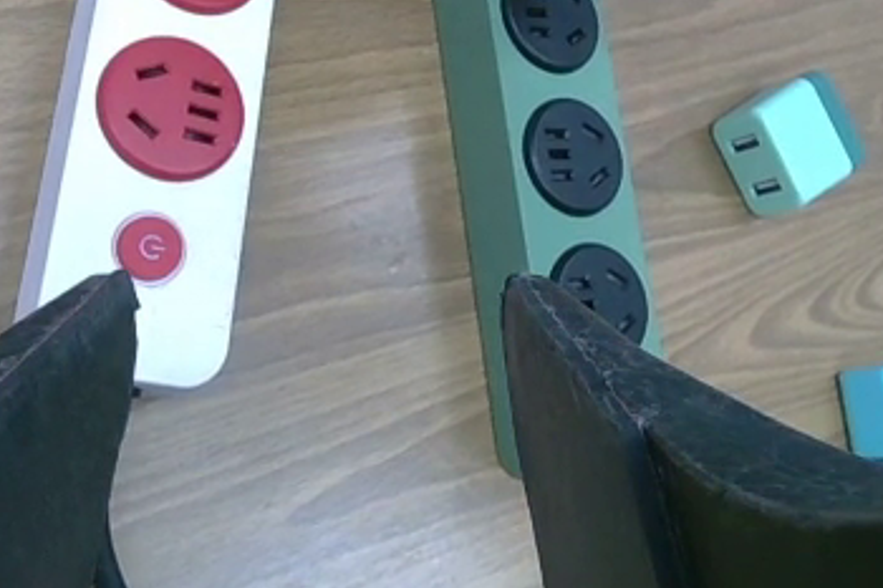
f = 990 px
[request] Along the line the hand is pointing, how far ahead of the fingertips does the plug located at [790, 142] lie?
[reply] The plug located at [790, 142]: 15.1 centimetres.
